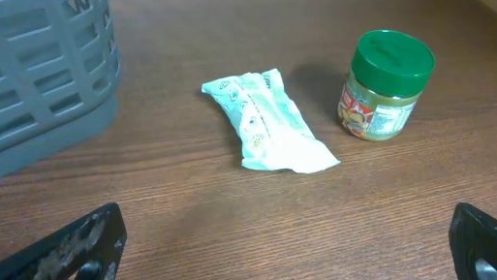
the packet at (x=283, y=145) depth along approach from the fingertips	5.7 inches
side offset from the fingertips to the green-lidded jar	right by 3.2 inches
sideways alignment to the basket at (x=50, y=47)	left by 6.3 inches
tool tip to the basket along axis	5.2 inches
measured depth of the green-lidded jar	9.9 inches
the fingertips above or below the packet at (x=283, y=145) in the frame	below
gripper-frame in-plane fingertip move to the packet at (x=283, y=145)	left by 0.2 inches; down by 2.5 inches
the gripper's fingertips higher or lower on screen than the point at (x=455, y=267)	higher
